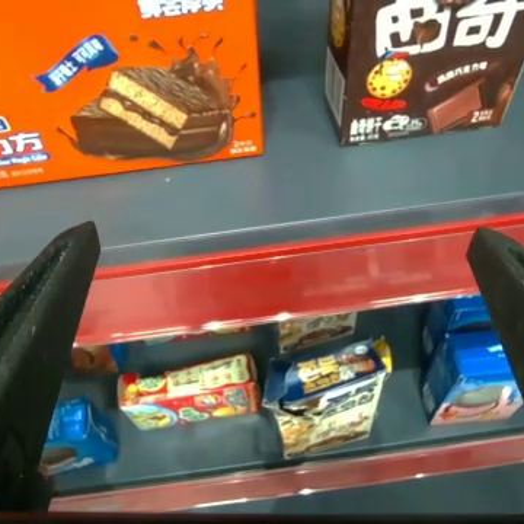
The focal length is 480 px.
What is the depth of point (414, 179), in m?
0.243
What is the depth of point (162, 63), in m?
0.210
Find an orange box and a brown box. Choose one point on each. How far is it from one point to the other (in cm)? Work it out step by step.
Orange box: at (57, 88), depth ≈ 21.3 cm
Brown box: at (430, 66), depth ≈ 22.9 cm
Gap in the image plane ≈ 17.2 cm
Depth gap = 22.9 − 21.3 = 1.6 cm
Total distance = √(gap in the image plane² + depth gap²) = √(17.2² + 1.6²) = 17.3 cm
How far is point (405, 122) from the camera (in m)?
0.254
